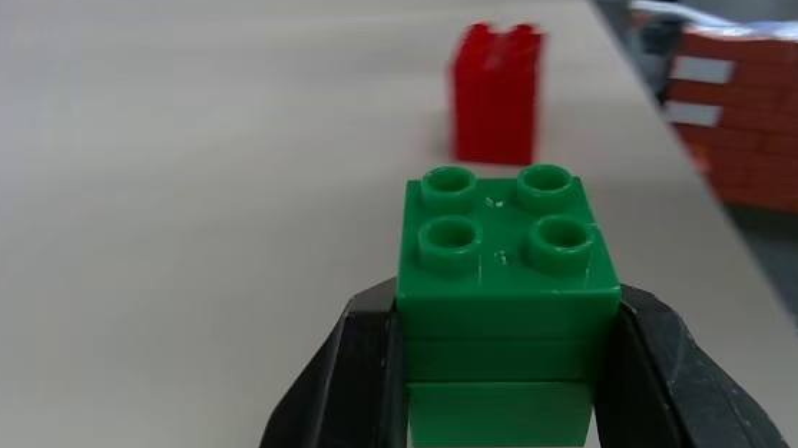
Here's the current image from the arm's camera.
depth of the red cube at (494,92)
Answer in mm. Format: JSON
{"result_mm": 192}
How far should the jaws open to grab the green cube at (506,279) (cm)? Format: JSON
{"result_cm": 3}
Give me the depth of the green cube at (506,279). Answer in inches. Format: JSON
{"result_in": 3}
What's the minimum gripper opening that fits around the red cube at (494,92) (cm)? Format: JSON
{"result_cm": 3}
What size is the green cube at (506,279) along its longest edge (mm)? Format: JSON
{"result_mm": 47}
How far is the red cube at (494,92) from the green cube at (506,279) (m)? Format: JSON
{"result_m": 0.13}
